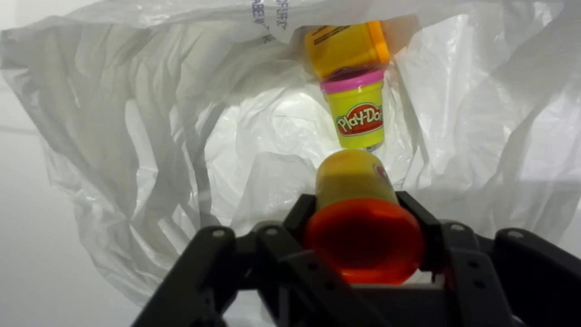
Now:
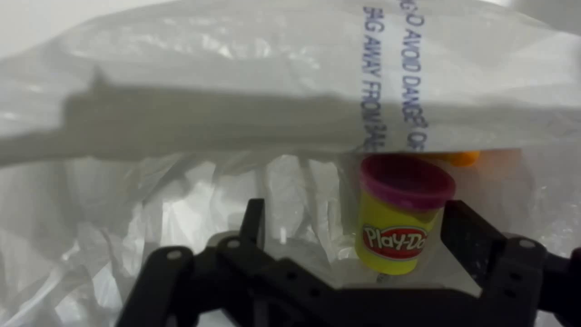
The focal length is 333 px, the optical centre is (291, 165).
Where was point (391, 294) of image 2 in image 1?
on the gripper
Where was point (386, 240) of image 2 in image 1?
[352, 120]
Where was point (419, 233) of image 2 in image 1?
[371, 107]
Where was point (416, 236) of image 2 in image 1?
[369, 110]
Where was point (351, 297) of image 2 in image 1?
on the gripper
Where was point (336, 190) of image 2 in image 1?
[319, 112]
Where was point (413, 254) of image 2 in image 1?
[375, 126]
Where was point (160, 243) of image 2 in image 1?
[218, 194]
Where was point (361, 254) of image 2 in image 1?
[343, 141]
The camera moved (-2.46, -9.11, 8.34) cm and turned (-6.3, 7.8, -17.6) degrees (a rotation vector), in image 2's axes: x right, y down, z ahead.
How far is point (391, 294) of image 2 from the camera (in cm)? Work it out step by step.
Match in image 1: it moves with the camera, so can't triangulate
Depth ≈ 9.3 cm
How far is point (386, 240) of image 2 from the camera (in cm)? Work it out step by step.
Match in image 1: (352, 120)
Lens distortion: small
Corrected for the turn = (352, 120) rotated by (6.3, -7.8, 17.6) degrees = (324, 98)
Parallax in y = 98 - 240 = -142 px
Pixels from centre = 98 - 165 = -67 px
Depth = (focal length * move down - pixels from centre * move ahead) / parallax = (333 * (-9.11) - (-67) * 8.34) / (-142) = (-3033.63 - (-558.78)) / (-142) = -2474.85 / (-142) = 17.4 cm
